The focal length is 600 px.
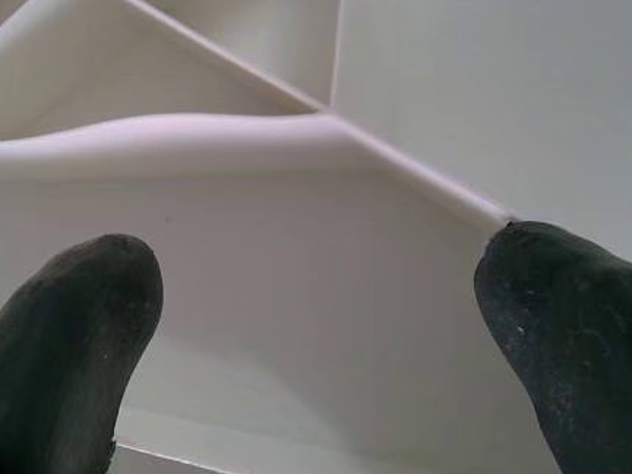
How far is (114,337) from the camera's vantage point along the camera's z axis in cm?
8.1

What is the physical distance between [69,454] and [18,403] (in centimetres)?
1.1

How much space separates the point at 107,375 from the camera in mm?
78

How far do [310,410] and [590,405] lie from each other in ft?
0.189

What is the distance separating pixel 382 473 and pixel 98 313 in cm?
6.0

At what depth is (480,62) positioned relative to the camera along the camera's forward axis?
0.122 meters

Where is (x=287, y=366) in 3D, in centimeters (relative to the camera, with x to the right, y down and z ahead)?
(-0.6, 2.7, 12.2)

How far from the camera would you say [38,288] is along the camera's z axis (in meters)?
0.072

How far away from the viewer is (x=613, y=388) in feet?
0.226

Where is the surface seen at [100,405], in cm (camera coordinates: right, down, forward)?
(-2.8, 2.2, 7.5)

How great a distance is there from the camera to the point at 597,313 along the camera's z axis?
0.237 feet

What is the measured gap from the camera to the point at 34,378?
61 mm

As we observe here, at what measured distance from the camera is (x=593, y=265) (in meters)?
0.076

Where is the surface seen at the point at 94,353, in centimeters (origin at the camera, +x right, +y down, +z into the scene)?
(-2.8, 1.5, 7.2)

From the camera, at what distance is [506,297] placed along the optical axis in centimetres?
9.2
